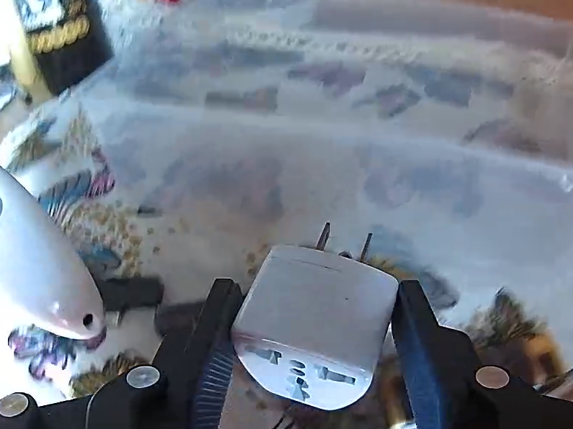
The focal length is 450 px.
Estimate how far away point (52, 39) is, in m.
0.308
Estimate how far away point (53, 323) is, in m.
0.126
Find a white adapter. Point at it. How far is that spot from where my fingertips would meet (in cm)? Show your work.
Where the fingertips would meet: at (318, 307), depth ~ 12.9 cm
White adapter: at (311, 327), depth ~ 10.0 cm
Ahead = object depth - fingertip depth = 10.0 - 12.9 = -2.9 cm
Right of the fingertips ~ -0.2 cm
Down from the fingertips ~ -0.4 cm
Distance = sqrt(ahead**2 + right**2 + down**2) = sqrt((-2.9)**2 + (-0.2)**2 + (-0.4)**2) = 2.9 cm
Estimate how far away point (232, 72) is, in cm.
33.6
